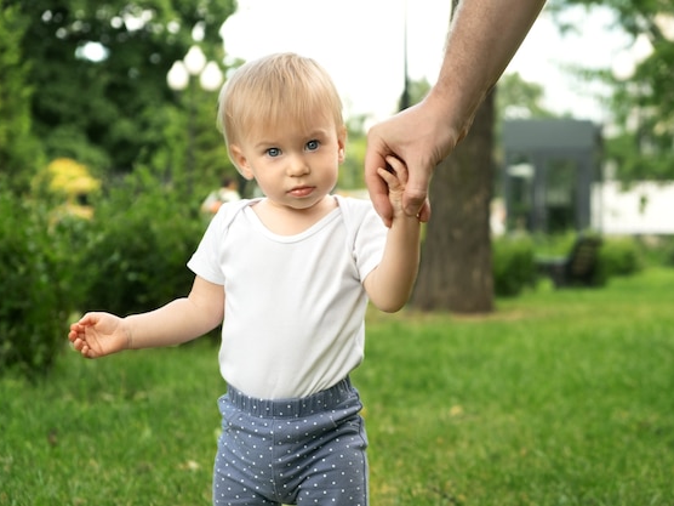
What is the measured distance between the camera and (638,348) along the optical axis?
870cm

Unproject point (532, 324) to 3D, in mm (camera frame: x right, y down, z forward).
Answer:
(2046, 747, 11124)

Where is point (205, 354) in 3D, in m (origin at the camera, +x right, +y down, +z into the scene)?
(-0.99, 0.77, 8.05)

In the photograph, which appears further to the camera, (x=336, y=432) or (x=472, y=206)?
(x=472, y=206)

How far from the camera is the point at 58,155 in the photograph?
35.6 meters

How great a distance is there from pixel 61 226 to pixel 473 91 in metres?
4.83

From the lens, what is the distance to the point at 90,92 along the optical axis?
36977 millimetres

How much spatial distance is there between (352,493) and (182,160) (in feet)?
73.5

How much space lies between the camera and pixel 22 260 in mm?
6028

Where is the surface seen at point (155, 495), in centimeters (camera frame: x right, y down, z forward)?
(-68, 91, 400)

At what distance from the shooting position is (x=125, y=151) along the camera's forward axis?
38.4 meters

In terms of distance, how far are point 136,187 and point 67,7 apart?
27.3m

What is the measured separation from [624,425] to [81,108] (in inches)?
1319

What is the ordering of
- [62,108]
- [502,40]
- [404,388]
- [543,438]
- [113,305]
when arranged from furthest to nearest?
[62,108] > [113,305] > [404,388] > [543,438] > [502,40]

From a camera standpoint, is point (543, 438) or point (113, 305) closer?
point (543, 438)

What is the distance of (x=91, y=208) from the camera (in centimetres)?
952

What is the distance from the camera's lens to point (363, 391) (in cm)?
686

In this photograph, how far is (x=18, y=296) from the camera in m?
5.96

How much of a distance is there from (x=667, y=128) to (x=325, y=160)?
655 inches

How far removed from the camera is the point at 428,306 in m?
12.8

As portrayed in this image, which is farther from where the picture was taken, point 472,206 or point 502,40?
point 472,206

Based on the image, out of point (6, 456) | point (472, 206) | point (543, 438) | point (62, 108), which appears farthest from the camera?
point (62, 108)

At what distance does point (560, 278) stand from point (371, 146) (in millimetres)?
18634
